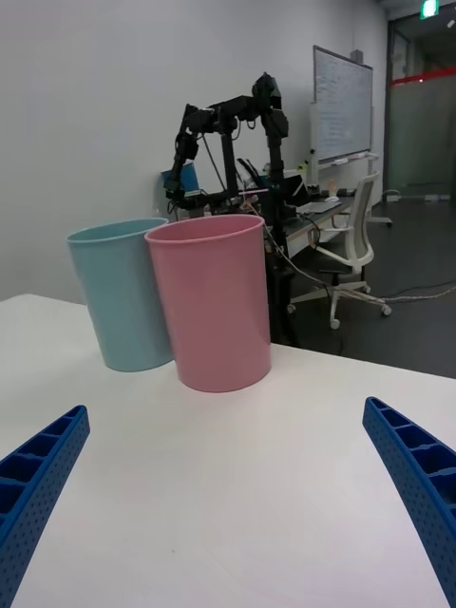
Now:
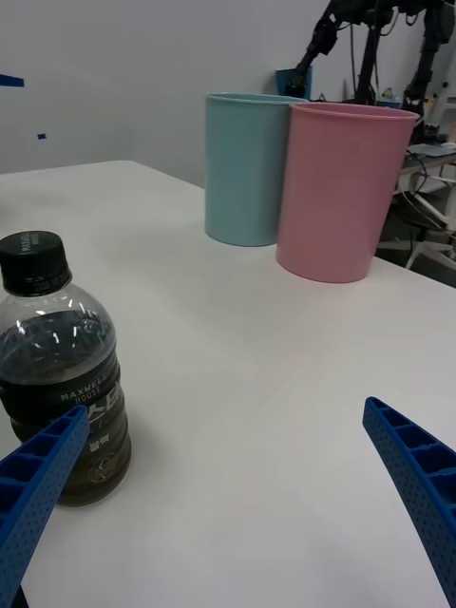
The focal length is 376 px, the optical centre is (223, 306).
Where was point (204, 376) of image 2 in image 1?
[103, 566]
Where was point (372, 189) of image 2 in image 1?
[241, 296]
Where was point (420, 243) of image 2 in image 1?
[336, 287]
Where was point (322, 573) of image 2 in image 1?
out of view
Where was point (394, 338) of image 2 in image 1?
[303, 440]
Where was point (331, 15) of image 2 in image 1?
[186, 129]
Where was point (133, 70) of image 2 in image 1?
[20, 203]
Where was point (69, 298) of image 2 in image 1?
out of view
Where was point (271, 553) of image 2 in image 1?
out of view
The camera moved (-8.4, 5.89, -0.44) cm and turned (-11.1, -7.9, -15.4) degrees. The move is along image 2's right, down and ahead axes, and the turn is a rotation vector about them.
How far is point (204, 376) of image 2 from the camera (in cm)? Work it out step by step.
Match in image 1: (103, 566)
Lens distortion: too large to triangulate
Estimated depth ≈ 36.6 cm
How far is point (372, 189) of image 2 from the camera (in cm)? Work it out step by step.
Match in image 1: (241, 296)
Lens distortion: small
Without the rotation = (241, 296) rotated by (11.1, 7.9, 15.4) degrees = (306, 234)
Parallax in x = 306 - 372 = -66 px
Pixels from centre = 306 - 223 = 83 px
Depth = (focal length * move right - pixels from centre * move ahead) / parallax = (376 * (-8.4) - 83 * (-0.44)) / (-66) = (-3158.4 - (-36.52)) / (-66) = -3121.88 / (-66) = 47.3 cm
